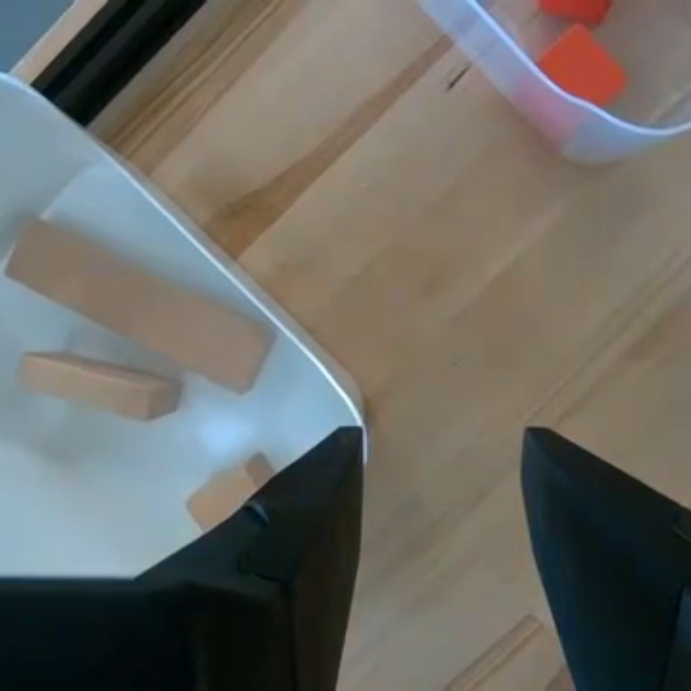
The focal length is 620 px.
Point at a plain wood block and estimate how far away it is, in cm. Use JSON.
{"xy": [60, 265], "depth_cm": 28.5}
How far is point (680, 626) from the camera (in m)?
0.062
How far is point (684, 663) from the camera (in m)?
0.061
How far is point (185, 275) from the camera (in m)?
0.289
